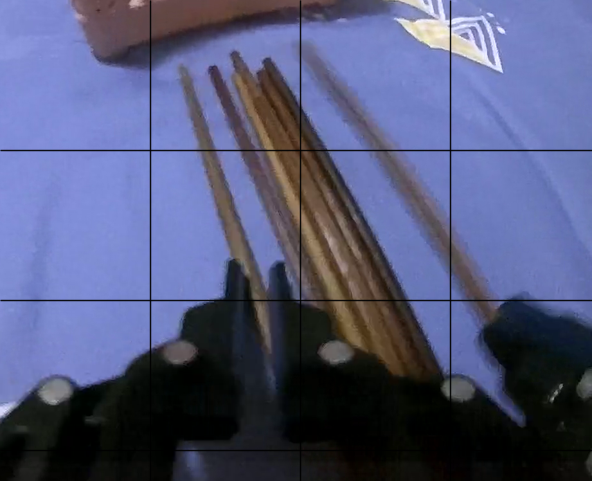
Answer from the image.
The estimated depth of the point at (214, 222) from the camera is 14.0 cm.
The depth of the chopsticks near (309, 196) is 14.5 cm.
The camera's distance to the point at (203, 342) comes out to 9.2 cm.
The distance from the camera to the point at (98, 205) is 13.4 cm.
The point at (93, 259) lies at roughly 12.6 cm from the camera.
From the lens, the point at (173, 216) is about 13.8 cm away.
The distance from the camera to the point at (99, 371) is 11.3 cm.
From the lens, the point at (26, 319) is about 11.3 cm away.
